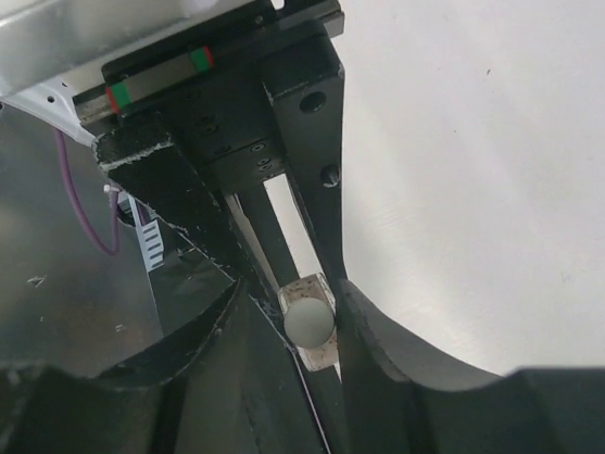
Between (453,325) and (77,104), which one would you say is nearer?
(77,104)

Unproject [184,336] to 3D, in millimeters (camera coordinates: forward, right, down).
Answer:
(93, -26, 24)

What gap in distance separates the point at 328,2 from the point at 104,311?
1.545ft

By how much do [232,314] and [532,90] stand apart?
1.458 feet

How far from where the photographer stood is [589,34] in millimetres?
438

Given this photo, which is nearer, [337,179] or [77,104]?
[77,104]

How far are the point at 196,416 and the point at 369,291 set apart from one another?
368 mm

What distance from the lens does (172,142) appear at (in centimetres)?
11.2

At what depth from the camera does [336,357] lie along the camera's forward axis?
16.1 cm

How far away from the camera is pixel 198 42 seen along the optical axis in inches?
4.57

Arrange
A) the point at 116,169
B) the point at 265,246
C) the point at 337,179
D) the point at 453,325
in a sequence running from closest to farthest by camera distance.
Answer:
the point at 116,169 → the point at 337,179 → the point at 453,325 → the point at 265,246

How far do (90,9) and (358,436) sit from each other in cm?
9.9

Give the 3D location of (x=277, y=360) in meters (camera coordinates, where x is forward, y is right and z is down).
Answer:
(0.427, -0.026, 0.135)

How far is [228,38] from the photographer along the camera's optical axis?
117 mm

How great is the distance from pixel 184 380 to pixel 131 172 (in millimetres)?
68

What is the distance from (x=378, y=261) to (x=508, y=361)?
14.8 centimetres

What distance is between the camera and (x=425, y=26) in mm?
489

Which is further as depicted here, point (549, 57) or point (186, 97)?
point (549, 57)

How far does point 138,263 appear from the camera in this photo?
497 mm

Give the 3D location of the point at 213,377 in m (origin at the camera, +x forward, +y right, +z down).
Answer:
(0.081, -0.017, 0.029)

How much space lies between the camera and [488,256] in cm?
40.4

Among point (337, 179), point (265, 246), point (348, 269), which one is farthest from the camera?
point (265, 246)

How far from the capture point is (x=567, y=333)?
37.0 cm
